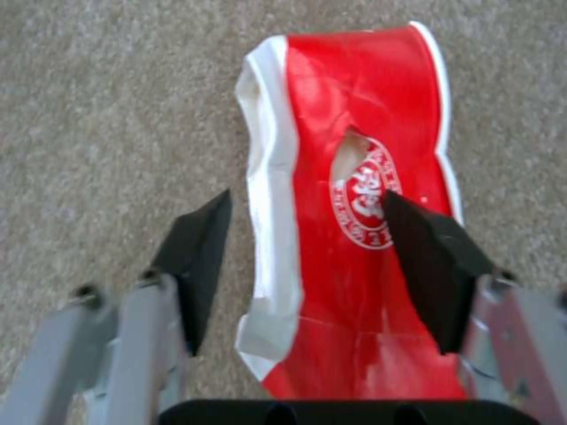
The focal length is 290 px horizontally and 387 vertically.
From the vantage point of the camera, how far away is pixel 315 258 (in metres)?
0.116

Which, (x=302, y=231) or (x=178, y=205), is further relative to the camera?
(x=178, y=205)

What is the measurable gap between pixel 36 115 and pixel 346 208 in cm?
17.4

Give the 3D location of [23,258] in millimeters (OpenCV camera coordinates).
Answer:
(-134, 18, 145)

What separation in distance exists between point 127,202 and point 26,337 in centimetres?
6.8

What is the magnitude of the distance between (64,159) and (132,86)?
0.152ft

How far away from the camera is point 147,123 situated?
0.499 feet

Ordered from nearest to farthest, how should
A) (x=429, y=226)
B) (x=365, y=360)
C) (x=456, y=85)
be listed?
1. (x=429, y=226)
2. (x=365, y=360)
3. (x=456, y=85)

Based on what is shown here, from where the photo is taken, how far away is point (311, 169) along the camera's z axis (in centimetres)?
12.3

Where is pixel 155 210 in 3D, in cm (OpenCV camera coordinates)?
(-6.5, -0.1, 14.4)

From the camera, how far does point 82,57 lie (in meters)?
0.162

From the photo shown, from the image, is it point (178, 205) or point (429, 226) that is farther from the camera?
point (178, 205)

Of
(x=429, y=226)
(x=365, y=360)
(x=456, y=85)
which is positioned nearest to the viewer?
(x=429, y=226)

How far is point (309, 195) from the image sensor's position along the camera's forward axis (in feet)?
0.395

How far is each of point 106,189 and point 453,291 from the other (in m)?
0.159

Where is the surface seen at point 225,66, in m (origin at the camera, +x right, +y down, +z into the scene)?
(-0.032, -0.060, 0.155)

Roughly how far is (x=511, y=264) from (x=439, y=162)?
0.048m

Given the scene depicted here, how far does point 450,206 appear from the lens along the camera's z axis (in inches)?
4.99

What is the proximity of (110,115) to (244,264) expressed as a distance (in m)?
0.097

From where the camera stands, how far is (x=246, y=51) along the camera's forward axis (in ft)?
0.510

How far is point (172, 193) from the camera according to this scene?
0.475 feet

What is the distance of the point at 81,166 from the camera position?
151 mm

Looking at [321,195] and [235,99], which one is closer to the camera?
[321,195]
